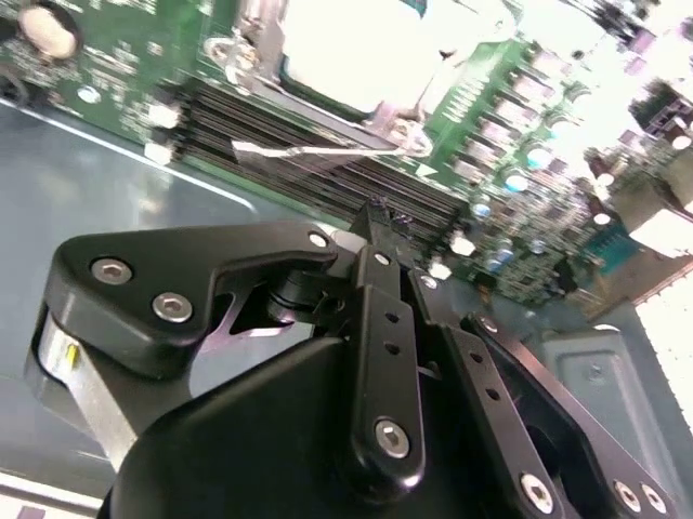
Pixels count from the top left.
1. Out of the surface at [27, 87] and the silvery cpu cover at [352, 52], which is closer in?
silvery cpu cover at [352, 52]
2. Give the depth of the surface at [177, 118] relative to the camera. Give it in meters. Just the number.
0.182
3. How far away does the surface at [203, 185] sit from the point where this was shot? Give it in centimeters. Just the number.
21.5
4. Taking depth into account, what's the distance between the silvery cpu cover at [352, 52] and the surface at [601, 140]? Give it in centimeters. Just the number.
11.0
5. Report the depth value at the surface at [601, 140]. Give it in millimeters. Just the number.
179
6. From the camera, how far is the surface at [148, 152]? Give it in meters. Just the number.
0.193
